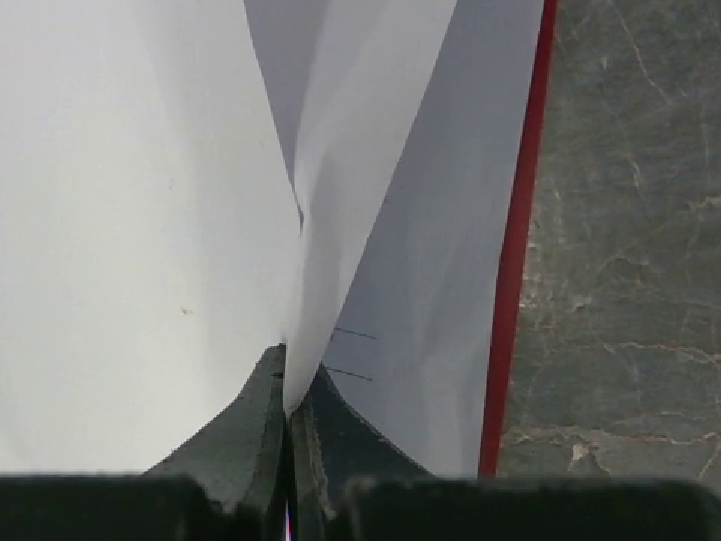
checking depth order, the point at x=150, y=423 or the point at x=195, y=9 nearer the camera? the point at x=195, y=9
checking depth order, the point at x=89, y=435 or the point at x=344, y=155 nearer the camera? the point at x=344, y=155
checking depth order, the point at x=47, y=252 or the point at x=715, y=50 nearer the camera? the point at x=715, y=50
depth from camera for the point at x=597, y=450 around 0.19 meters
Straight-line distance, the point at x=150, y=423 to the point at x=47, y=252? around 0.07 meters
